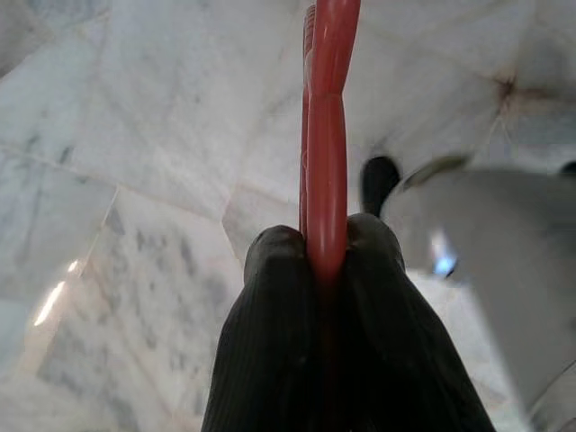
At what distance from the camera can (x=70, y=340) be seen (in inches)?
30.28

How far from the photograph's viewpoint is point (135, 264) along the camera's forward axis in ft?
2.298

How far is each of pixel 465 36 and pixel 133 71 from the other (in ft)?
1.837

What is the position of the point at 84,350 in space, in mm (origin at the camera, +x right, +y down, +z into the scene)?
(-446, 286, 768)

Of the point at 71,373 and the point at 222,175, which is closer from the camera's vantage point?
the point at 222,175

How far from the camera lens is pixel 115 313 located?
2.429 ft

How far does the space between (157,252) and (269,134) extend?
30.8 centimetres

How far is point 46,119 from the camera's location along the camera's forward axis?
0.685m

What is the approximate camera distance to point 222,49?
0.616m

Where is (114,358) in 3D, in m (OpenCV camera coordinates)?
(-0.373, 0.298, 0.754)

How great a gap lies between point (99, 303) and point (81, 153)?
0.305 metres

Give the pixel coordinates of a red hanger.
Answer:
(326, 116)

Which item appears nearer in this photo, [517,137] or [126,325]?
[517,137]

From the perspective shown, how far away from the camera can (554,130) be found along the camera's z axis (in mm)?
571

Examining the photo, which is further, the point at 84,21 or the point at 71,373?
the point at 71,373

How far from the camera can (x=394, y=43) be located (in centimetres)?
57.7

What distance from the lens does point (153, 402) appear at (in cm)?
75.7

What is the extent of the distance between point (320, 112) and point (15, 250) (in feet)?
2.945
